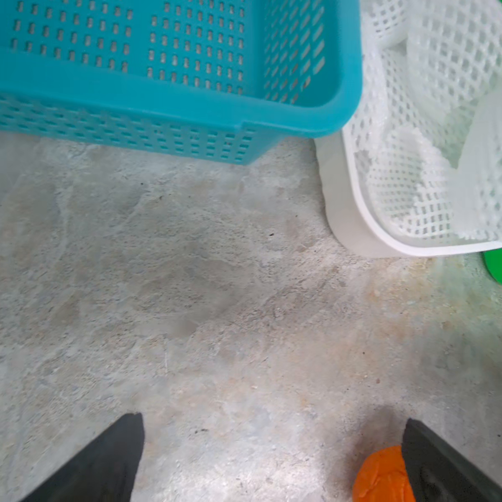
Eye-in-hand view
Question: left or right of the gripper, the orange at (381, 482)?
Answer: Right

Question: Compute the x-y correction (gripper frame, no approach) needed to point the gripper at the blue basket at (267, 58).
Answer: Left by 0.008 m, then up by 0.124 m

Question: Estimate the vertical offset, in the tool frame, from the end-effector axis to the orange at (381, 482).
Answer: Down by 0.125 m

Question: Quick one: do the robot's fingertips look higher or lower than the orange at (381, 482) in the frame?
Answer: Higher

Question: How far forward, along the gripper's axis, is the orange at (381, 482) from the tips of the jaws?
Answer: 0.046 m

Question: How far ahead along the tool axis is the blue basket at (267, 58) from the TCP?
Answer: 0.210 m

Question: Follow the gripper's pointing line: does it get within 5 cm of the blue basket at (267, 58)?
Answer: No

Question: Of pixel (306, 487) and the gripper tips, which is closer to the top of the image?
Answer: The gripper tips

